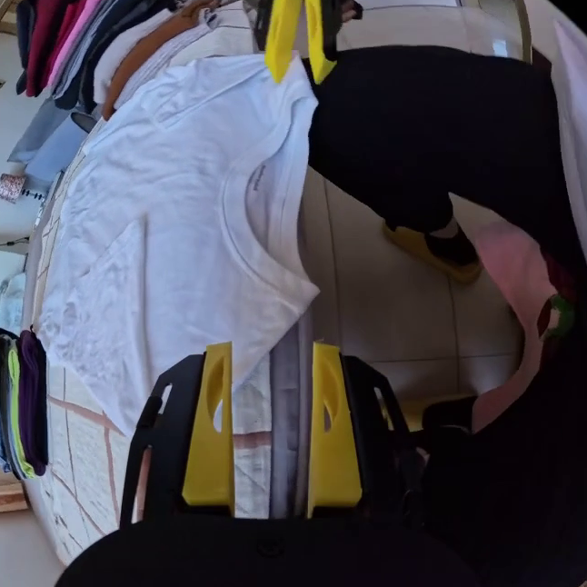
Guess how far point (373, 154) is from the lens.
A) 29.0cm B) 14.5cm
A
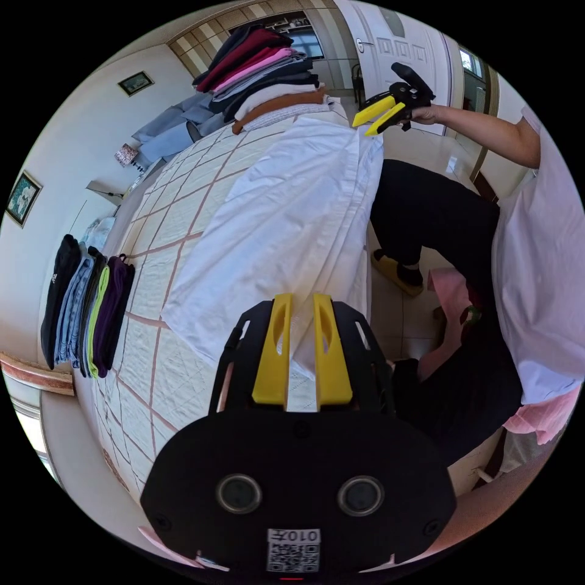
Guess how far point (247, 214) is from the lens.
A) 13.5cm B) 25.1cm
B
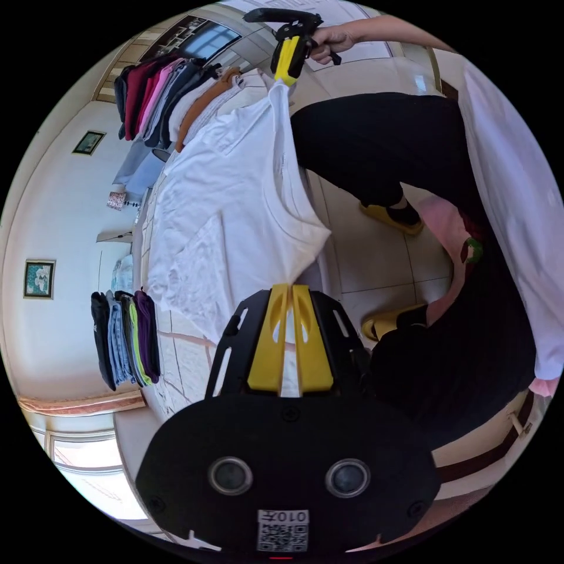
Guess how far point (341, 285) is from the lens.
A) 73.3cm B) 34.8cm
A
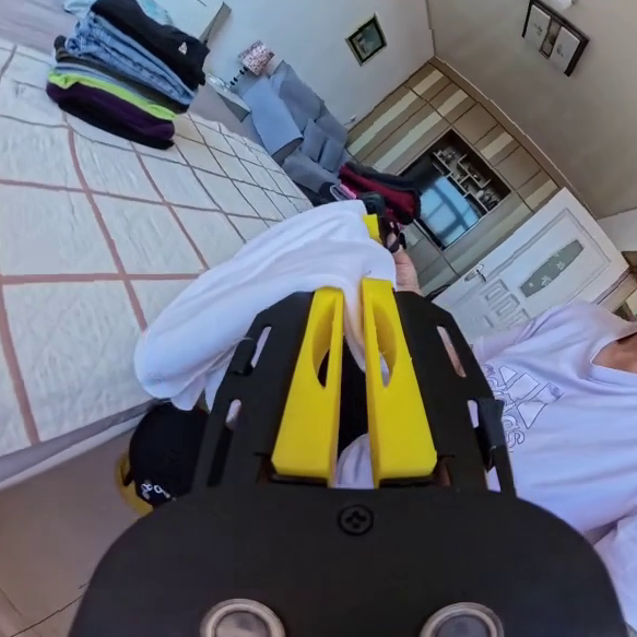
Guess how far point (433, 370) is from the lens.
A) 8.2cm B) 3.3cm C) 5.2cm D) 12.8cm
A
